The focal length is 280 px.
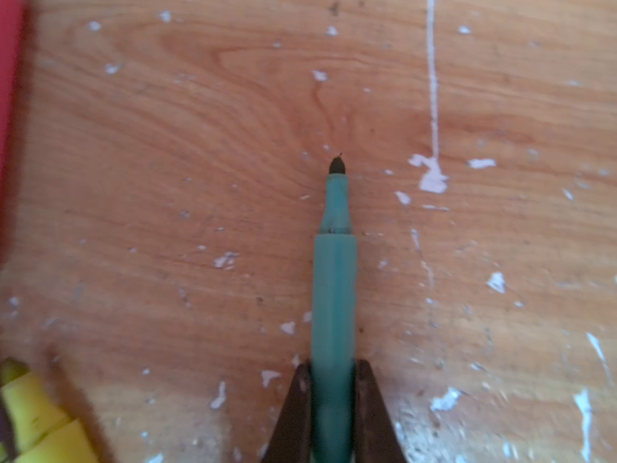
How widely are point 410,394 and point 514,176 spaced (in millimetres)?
87

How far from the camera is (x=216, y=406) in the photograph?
101mm

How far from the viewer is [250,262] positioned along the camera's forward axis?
0.103 meters

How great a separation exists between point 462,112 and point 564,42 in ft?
0.180

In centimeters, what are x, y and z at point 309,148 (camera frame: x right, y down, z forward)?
(0.1, -3.0, 10.5)

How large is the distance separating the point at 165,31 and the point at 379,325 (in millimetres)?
133

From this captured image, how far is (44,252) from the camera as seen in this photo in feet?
0.347

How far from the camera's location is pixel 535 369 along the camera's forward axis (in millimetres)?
99

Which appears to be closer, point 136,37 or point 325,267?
point 325,267

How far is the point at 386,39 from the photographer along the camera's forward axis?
0.351 ft

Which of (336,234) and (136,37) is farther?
(136,37)

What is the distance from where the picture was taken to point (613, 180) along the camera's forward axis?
0.102m

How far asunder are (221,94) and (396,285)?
9.5cm

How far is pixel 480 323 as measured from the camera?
0.329 ft

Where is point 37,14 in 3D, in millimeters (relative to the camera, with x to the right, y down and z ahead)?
(-103, -78, 111)

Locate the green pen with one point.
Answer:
[335, 282]

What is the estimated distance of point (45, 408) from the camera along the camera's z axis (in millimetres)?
97
